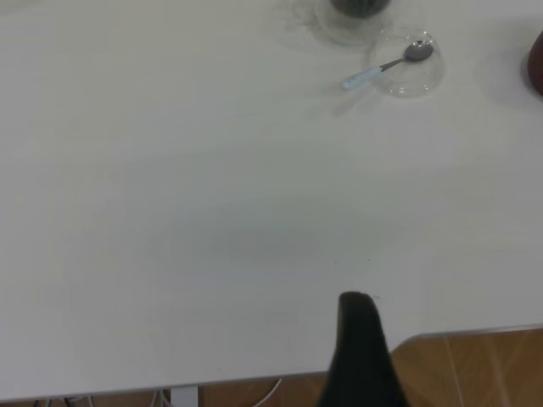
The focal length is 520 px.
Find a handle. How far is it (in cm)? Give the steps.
Pixel: (355, 80)
Endpoints: (341, 87), (381, 71)
Apparent size = √((381 − 341)² + (87 − 71)²) = 43 px
Actual size ≈ 5.0 cm
Depth = focal length × actual size / apparent size = 520 × 5.0 / 43 = 60.5 cm
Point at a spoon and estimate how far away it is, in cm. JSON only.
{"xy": [419, 51], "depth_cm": 59.5}
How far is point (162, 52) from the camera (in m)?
0.600
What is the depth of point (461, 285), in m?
0.480
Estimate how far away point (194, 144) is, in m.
0.548
